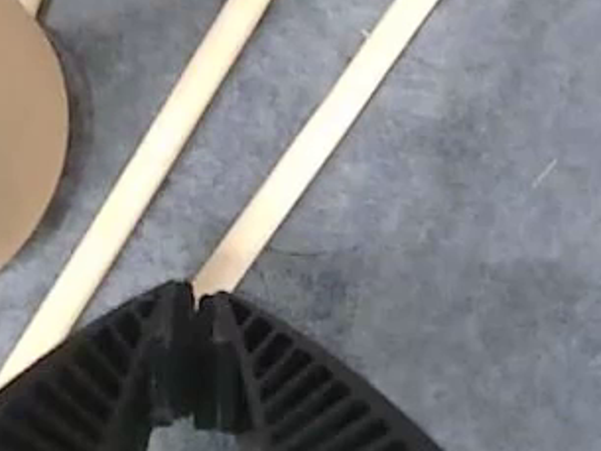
> How far does the surface at (353, 221) lie from the point of view of this shot?
[A] 39.2 cm [B] 13.8 cm [C] 23.3 cm
B
> Depth estimate for the surface at (351, 170), please.
[A] 7.3 cm [B] 13.8 cm [C] 3.8 cm [D] 26.4 cm
B
> I need to know if the surface at (483, 16) is closer than 30 cm to the camera.
[A] Yes [B] No
A
> What distance is the surface at (87, 217) from the camera at?
[A] 20.2 cm [B] 13.5 cm [C] 9.0 cm
B
> Camera distance of the surface at (6, 207)?
[A] 11.7 cm [B] 6.3 cm
A
> How far is the surface at (552, 213) from where the picture was taken?
[A] 8.0 cm [B] 14.0 cm
B
> From the camera, how far is the surface at (310, 154)?
[A] 5.5 cm [B] 13.4 cm [C] 8.6 cm [D] 3.6 cm
B
